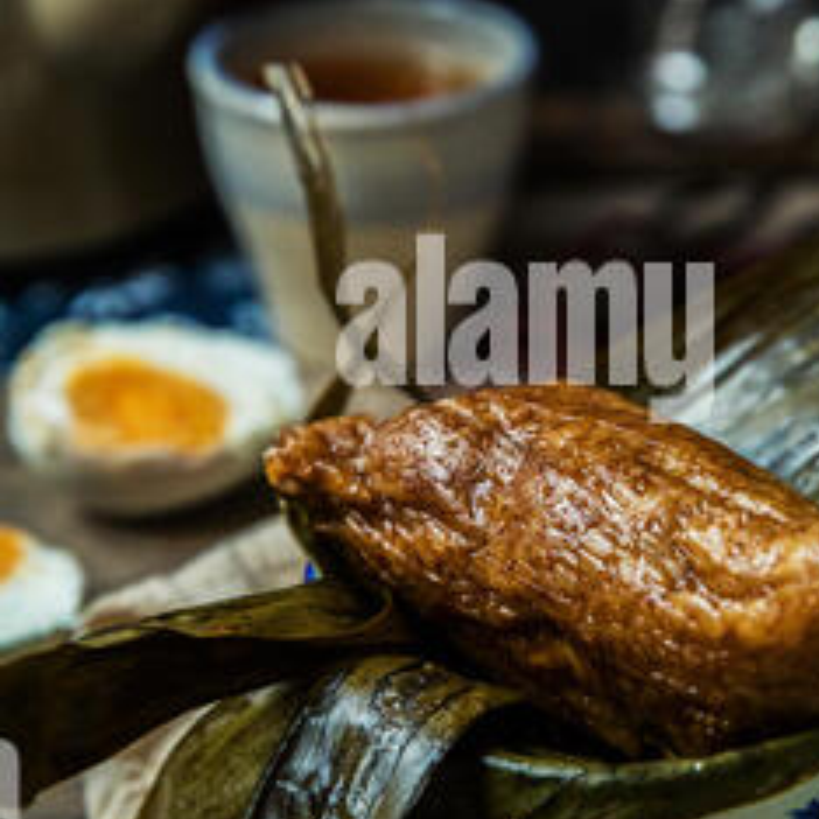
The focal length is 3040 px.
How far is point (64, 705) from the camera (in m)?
0.451
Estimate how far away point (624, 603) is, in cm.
43.4
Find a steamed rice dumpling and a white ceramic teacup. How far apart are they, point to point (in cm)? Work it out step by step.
Steamed rice dumpling: at (610, 561), depth: about 43.7 cm
White ceramic teacup: at (362, 138), depth: about 61.2 cm
Gap across the image: about 8.7 cm
Depth gap = 61.2 - 43.7 = 17.5 cm
Total distance = sqrt(gap across the image^2 + depth gap^2) = sqrt(8.7^2 + 17.5^2) = 19.5 cm
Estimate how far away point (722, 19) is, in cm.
78.6
